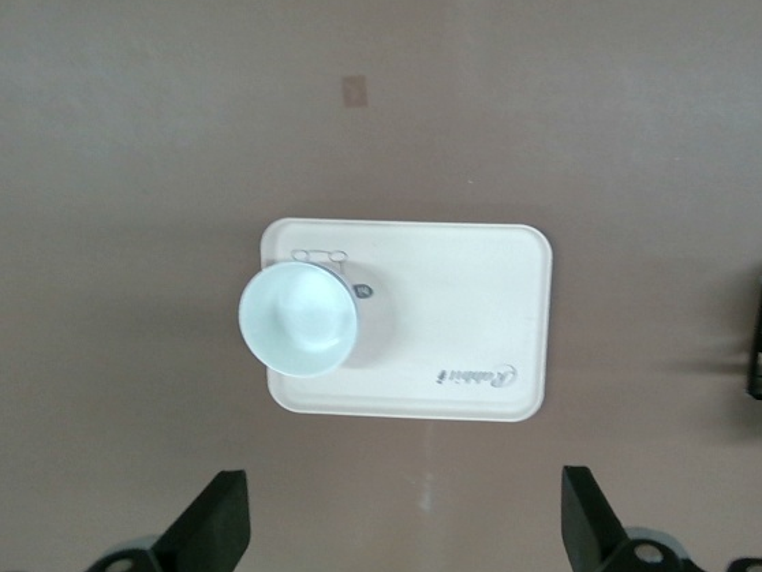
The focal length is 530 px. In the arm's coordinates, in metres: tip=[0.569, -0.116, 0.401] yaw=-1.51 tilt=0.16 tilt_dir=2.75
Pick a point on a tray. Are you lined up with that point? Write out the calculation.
Tray: pixel (464, 314)
Going straight down, the gripper lands at: (458, 248)
Error right in the image ≈ 0.007 m
Error up in the image ≈ -0.072 m
Image right, in the arm's axes = (cos(yaw), sin(yaw)) = (cos(-1.51), sin(-1.51)) = (0.061, -0.998)
Image up, in the arm's axes = (-sin(yaw), cos(yaw)) = (0.998, 0.061)
Move = error right × image right + error up × image up = 0.007 × (0.061, -0.998) + (-0.072) × (0.998, 0.061) = (-0.071, -0.011) m
New position = tip + move = (0.569, -0.116) + (-0.071, -0.011) = (0.498, -0.127) m
Length of the move = √((-0.071)² + (-0.011)²) = 0.072 m
Lined up (within 0.02 m)? 0.072 ≥ 0.02, so no
